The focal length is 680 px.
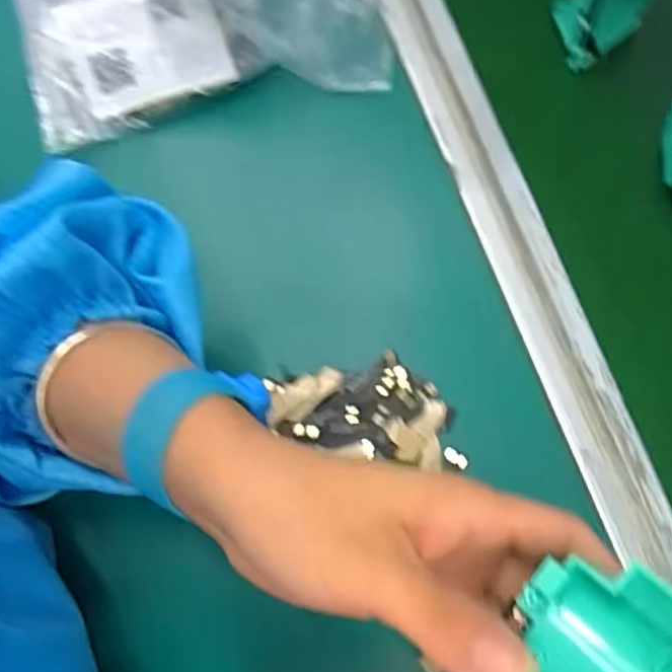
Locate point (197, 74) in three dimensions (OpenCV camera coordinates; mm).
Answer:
(-66, -133, 423)

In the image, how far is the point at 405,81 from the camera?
0.42 metres

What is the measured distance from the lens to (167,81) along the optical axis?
0.43 meters

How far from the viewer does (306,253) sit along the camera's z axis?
1.578 ft

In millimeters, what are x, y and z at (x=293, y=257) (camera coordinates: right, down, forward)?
(-21, -45, 484)

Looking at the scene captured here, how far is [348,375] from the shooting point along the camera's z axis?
0.36 m

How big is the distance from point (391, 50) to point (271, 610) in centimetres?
32.5

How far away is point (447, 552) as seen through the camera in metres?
0.20

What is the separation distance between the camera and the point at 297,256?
483 mm

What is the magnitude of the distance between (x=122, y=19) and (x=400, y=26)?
0.491 feet

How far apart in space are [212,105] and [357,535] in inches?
12.19

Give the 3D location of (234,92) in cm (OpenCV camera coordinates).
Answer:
(-4.8, -12.8, 43.2)

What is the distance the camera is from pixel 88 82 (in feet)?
1.41

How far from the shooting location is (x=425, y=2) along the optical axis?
1.448 feet

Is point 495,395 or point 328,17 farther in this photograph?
point 495,395

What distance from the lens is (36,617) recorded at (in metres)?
0.26

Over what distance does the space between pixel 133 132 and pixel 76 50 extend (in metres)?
0.04

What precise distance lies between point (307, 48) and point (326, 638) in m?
0.32

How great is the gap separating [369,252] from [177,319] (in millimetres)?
196
